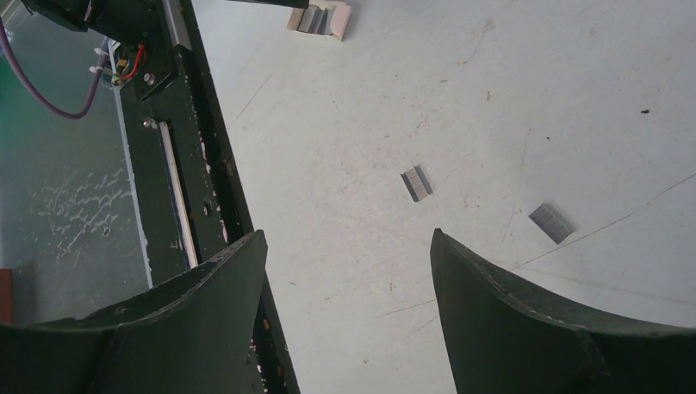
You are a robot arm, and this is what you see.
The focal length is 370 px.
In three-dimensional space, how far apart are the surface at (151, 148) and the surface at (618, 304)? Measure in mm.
482
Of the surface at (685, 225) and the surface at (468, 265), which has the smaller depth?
surface at (468, 265)
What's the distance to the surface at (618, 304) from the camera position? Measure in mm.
225
